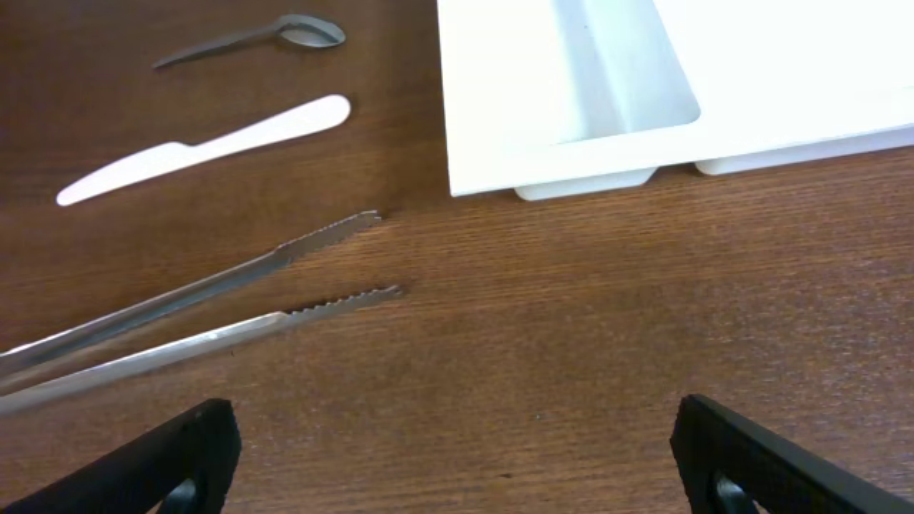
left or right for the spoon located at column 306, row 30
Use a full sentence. In this image, the spoon located at column 306, row 30 sits on the gripper's left.
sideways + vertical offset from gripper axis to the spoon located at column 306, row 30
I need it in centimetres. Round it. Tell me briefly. It's 10 cm left and 7 cm up.
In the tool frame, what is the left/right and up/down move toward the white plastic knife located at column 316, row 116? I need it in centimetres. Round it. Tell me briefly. The gripper should go 8 cm left and 3 cm up.
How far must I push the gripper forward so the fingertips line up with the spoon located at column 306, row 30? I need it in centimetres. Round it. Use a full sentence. In the pointing direction, the distance still to close between the jaws and the spoon located at column 306, row 30 is 25 cm.
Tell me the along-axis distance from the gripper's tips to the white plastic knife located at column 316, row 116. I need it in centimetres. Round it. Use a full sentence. The approach-axis offset between the TCP and the white plastic knife located at column 316, row 116 is 19 cm.
